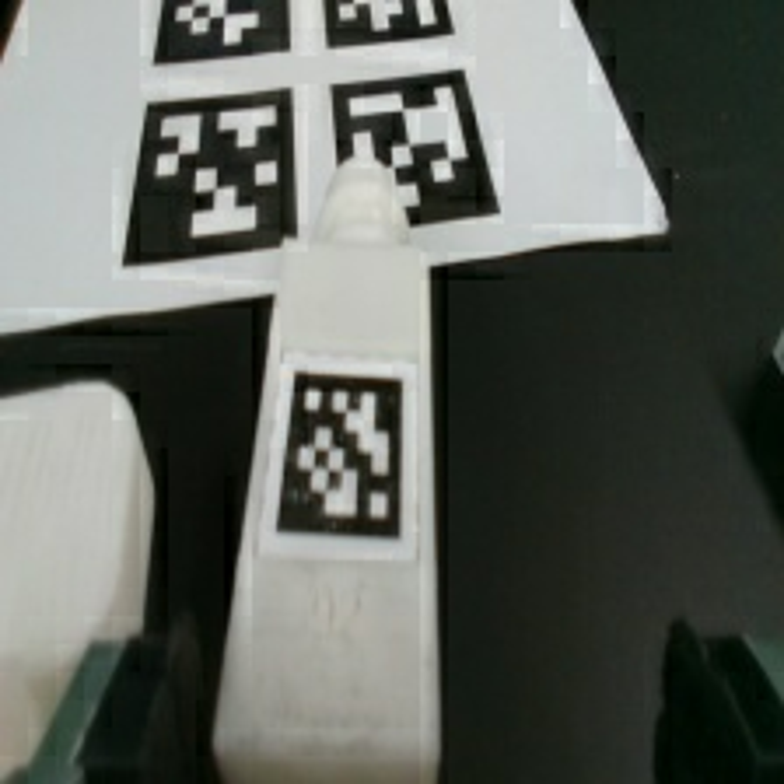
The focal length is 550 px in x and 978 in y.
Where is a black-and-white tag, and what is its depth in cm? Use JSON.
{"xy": [215, 176], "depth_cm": 17.1}
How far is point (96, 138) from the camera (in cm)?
17.8
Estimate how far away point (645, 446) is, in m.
0.134
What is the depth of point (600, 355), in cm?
14.6
